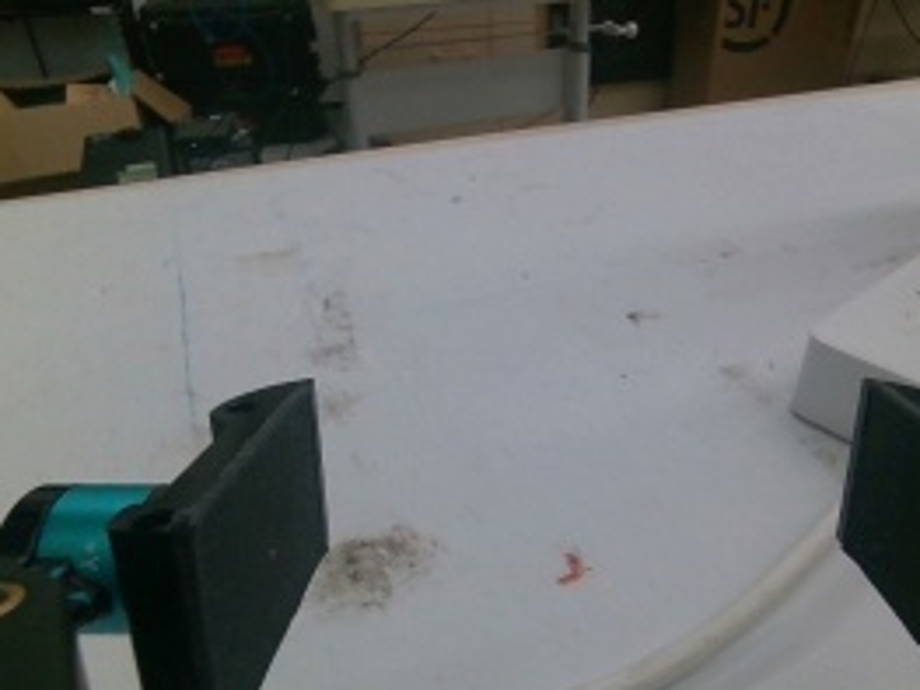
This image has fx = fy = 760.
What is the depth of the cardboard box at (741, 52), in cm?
256.2
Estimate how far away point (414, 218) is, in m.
0.393
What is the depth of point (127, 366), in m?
0.282
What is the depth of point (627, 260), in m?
0.348
